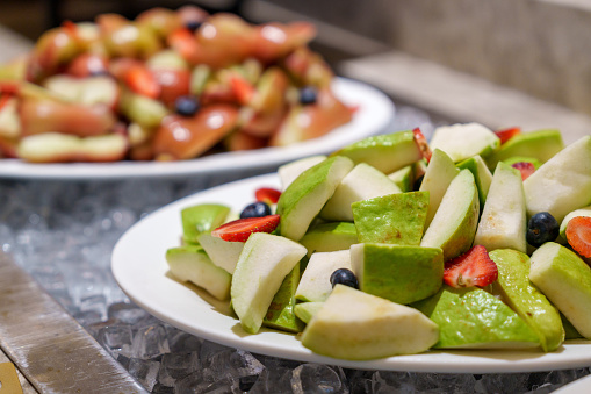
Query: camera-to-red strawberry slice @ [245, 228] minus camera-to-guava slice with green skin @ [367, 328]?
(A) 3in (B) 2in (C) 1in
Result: (A)
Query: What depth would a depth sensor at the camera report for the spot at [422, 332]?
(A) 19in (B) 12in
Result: (A)
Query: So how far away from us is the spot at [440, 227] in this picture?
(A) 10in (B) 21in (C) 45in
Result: (B)
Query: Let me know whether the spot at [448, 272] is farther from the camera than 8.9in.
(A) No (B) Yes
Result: (B)
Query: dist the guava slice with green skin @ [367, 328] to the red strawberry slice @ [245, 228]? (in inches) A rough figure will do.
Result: 4in.
